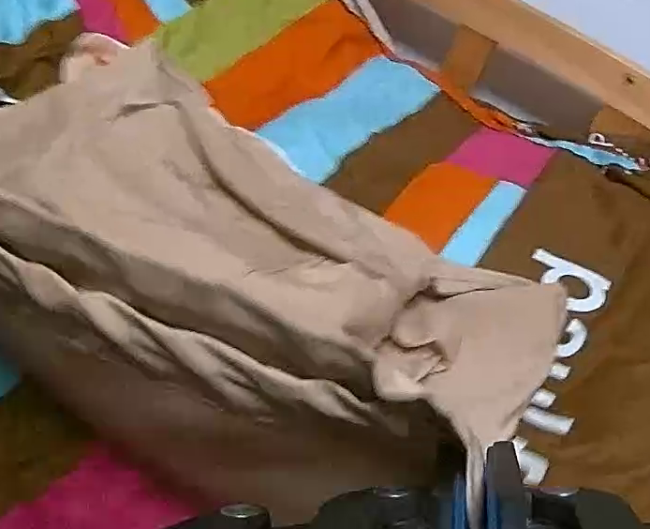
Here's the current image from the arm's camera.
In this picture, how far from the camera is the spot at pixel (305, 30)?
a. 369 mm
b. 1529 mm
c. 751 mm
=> c.
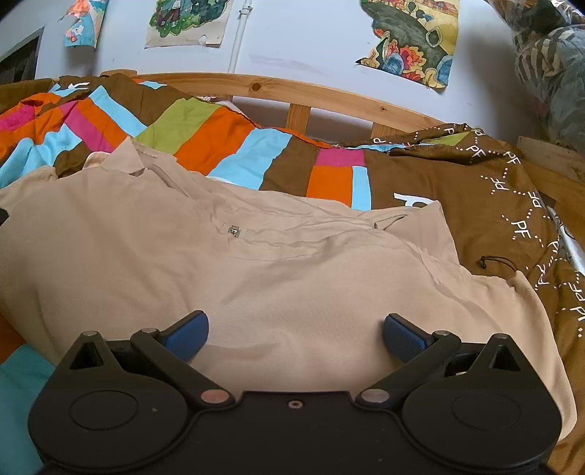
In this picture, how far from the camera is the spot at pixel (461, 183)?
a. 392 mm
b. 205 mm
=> a.
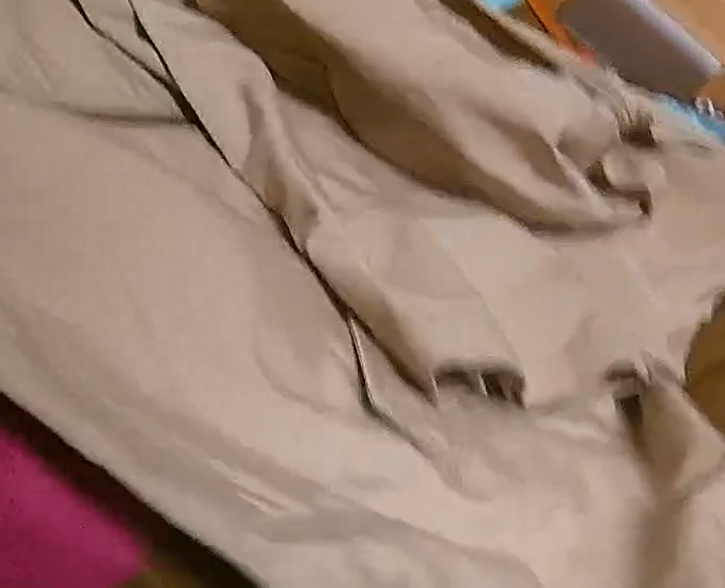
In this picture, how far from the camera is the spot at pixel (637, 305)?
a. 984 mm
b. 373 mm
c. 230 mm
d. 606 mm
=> b.
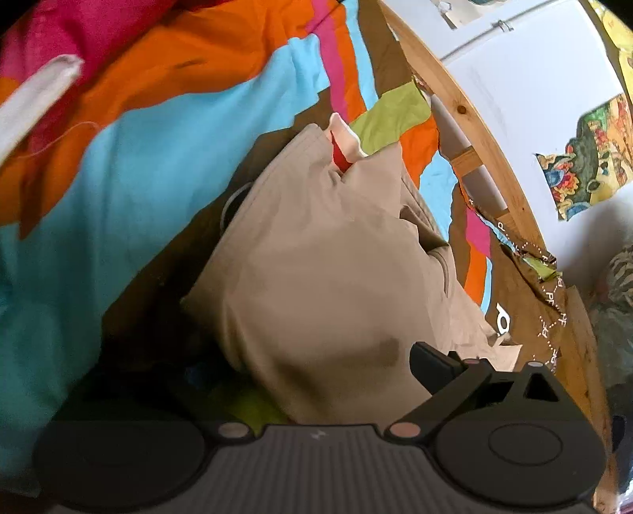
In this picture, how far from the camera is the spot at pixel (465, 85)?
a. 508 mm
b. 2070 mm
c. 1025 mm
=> a.
